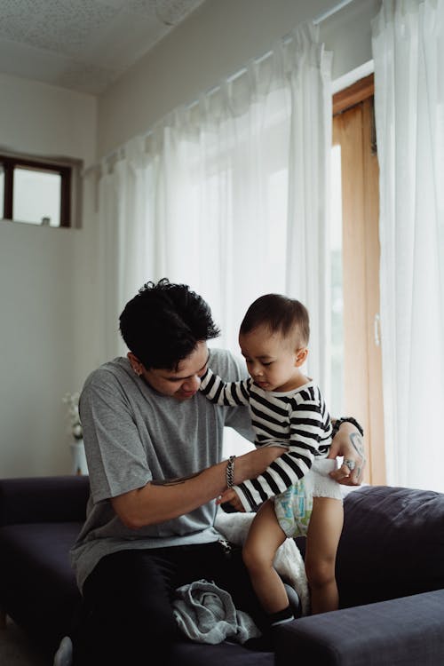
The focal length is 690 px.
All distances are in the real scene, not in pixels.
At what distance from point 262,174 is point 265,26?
716mm

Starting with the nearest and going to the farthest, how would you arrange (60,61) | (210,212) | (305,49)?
(305,49) < (210,212) < (60,61)

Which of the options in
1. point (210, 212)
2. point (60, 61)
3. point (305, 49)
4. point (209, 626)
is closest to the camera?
point (209, 626)

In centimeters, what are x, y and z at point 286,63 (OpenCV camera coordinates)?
(26, -110, 284)

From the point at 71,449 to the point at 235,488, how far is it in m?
2.79

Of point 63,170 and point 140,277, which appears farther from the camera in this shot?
point 63,170

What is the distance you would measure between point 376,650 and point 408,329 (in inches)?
48.2

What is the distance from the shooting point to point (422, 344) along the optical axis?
2170 millimetres

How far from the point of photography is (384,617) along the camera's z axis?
4.24 ft

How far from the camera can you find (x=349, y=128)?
2951 mm

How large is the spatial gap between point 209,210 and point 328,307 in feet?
3.45

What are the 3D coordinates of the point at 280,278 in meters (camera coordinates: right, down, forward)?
(0.25, -0.23, 2.95)

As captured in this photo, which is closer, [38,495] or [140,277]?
[38,495]

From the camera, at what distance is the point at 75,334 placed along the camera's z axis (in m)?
4.65

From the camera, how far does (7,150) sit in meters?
4.49

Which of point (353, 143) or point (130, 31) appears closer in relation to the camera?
point (353, 143)

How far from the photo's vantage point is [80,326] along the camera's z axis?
15.4ft

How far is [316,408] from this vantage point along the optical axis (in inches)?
63.9

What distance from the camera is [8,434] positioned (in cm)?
435

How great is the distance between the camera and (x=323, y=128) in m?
2.66

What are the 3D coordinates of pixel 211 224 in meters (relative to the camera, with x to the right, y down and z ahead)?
(-0.05, -0.53, 3.39)

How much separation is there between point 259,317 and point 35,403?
3111 millimetres

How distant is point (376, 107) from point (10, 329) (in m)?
2.83
